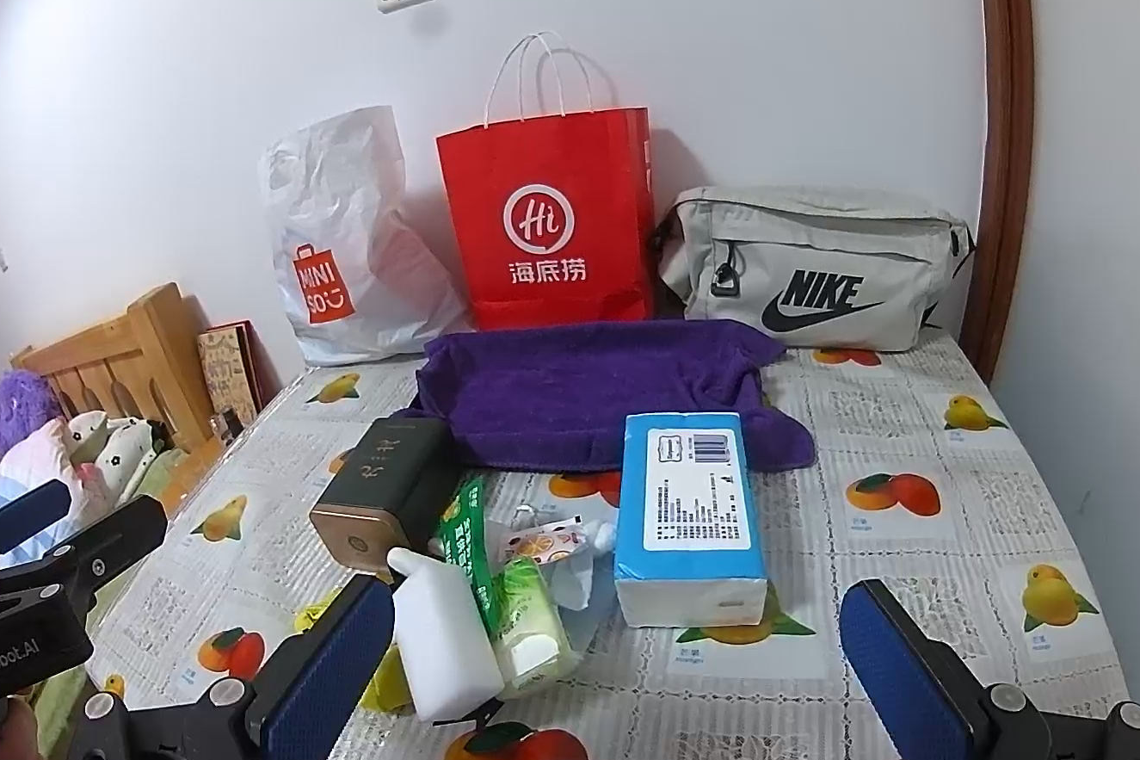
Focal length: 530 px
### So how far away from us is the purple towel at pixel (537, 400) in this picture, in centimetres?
54.0 cm

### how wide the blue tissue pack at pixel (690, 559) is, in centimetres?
8.7 cm

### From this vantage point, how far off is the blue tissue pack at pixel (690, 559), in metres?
0.298 m

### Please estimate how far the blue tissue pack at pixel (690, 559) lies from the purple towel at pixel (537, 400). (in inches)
11.5 in

